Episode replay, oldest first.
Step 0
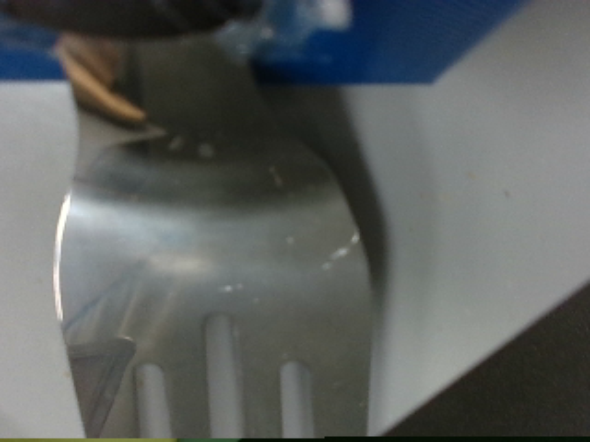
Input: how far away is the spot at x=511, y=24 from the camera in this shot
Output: It's roughly 7.6 cm from the lens.
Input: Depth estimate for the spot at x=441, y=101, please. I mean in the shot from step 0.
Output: Approximately 7.9 cm.
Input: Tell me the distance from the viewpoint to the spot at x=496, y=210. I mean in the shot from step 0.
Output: It's 8.7 cm away.
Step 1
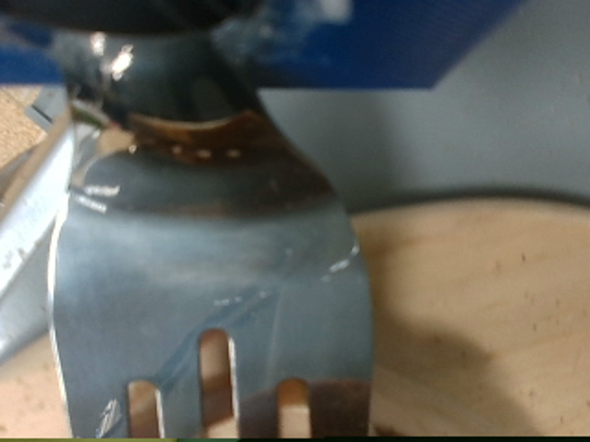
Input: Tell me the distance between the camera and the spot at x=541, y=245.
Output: It's roughly 11.2 cm from the lens.
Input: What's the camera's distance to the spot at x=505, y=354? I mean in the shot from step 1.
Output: Estimated at 11.8 cm.
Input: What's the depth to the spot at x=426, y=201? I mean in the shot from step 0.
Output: About 8.6 cm from the camera.
